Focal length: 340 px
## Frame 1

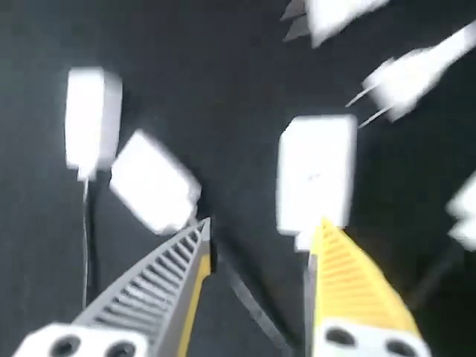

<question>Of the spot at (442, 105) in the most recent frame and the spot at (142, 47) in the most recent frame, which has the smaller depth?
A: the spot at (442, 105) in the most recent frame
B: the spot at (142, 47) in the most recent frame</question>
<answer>A</answer>
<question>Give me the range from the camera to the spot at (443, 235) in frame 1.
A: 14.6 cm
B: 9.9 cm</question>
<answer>A</answer>
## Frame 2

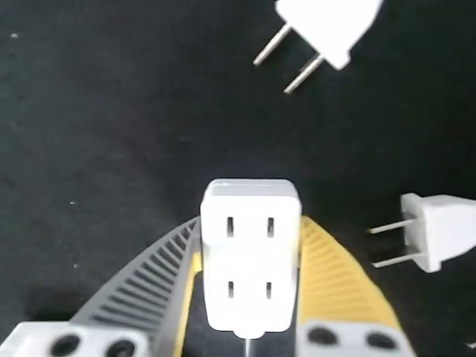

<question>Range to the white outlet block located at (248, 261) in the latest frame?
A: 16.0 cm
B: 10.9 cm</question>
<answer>B</answer>
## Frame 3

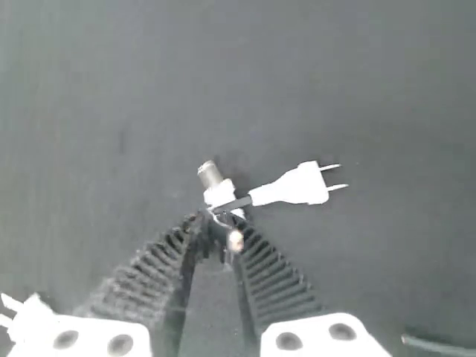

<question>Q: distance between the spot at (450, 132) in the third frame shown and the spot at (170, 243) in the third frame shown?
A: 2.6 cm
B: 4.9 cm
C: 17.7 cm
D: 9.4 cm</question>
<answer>C</answer>
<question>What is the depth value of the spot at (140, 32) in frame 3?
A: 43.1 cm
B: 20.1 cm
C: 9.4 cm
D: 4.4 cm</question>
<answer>B</answer>
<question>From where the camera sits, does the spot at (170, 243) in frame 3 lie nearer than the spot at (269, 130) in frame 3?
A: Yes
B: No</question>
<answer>A</answer>
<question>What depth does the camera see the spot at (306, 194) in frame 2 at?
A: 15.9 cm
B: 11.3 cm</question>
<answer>B</answer>
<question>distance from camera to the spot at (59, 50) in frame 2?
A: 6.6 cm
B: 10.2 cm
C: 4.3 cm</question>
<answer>B</answer>
